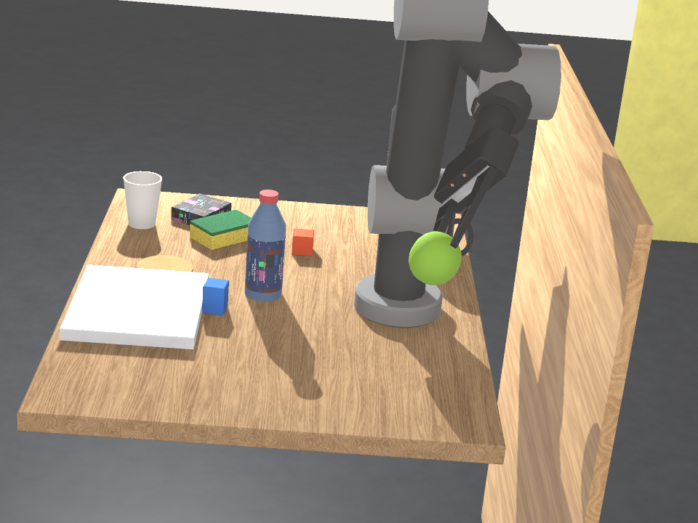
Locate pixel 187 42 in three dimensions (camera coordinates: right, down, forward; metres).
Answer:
(-0.738, -1.000, 6.154)

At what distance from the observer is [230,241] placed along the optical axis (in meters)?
2.38

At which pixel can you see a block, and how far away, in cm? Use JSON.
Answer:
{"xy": [215, 296], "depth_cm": 212.1}

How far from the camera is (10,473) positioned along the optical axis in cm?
291.7

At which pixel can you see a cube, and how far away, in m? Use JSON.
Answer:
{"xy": [302, 242], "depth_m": 2.358}

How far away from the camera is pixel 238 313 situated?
84.48 inches

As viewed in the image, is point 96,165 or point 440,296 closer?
point 440,296

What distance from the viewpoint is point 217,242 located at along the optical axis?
2.36 meters

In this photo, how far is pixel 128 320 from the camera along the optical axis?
6.722 feet

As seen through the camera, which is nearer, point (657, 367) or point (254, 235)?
point (254, 235)

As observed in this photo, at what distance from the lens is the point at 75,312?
81.06 inches

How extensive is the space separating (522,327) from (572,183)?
466mm

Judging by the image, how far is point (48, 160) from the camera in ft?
15.27

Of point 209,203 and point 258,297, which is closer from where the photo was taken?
point 258,297

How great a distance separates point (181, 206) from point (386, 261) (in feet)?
1.64

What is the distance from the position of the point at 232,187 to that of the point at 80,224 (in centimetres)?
59.7

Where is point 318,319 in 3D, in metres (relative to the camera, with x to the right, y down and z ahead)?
(-0.048, 0.093, 2.147)

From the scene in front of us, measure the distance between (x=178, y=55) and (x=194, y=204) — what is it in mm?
3593

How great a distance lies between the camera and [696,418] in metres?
3.37
